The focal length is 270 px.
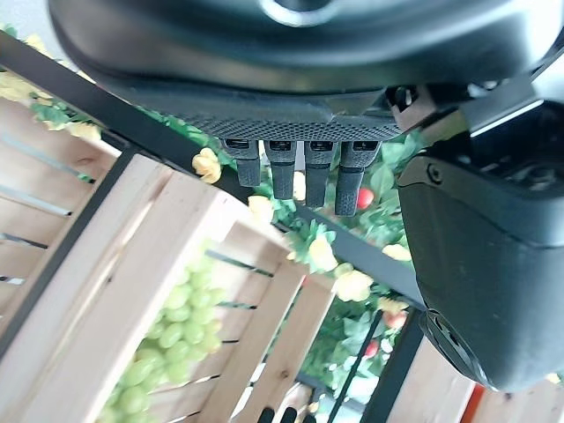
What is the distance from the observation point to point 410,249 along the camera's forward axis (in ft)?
0.30

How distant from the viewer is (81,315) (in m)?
0.21

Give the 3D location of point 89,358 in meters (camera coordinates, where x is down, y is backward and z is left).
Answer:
(0.100, -0.197, 0.150)

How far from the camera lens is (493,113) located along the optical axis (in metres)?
0.05

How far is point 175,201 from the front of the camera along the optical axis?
0.22 metres

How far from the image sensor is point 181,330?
30.9 centimetres

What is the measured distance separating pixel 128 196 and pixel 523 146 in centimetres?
27.2

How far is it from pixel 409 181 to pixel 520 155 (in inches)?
0.96

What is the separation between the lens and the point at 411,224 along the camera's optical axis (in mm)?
83

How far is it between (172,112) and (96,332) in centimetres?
21.4

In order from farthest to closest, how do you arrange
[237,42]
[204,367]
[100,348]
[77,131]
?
[204,367] → [77,131] → [100,348] → [237,42]

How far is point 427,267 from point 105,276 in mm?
238

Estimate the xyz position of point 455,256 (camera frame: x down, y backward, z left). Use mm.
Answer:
(9, -71, -42)

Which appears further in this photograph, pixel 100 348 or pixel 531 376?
pixel 100 348

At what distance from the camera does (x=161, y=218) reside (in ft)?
0.72

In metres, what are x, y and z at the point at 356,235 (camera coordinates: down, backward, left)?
(0.015, -0.294, -0.069)

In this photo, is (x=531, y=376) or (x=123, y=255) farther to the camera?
(x=123, y=255)

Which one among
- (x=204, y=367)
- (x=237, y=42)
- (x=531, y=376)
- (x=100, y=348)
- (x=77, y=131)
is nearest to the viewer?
(x=237, y=42)

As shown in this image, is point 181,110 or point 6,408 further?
point 6,408

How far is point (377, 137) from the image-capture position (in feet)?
0.27

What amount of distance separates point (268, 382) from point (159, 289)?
40.5cm

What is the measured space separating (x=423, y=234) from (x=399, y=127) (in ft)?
0.10

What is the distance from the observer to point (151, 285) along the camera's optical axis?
199mm
